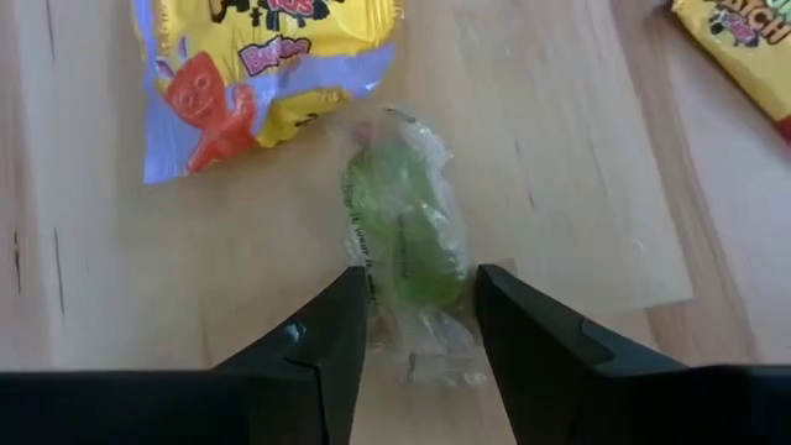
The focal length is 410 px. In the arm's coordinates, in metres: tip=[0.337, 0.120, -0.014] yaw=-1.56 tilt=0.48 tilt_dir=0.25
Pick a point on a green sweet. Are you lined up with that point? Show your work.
Green sweet: at (402, 223)
Going straight down, the gripper lands at: (434, 288)
Gap right in the image ~ -0.008 m
Gap up in the image ~ 0.017 m
Image right, in the arm's axes = (cos(yaw), sin(yaw)) = (cos(-1.56), sin(-1.56)) = (0.011, -1.000)
Image up, in the arm's axes = (-sin(yaw), cos(yaw)) = (1.000, 0.011)
Move = gap right * image right + gap up * image up = -0.008 * (0.011, -1.000) + 0.017 * (1.000, 0.011) = (0.017, 0.008) m
Target = tip + move = (0.337, 0.120) + (0.017, 0.008) = (0.354, 0.128) m
Length of the move = sqrt(0.017**2 + 0.008**2) = 0.019 m
Lined up (within 0.02 m)? 0.019 < 0.02, so yes
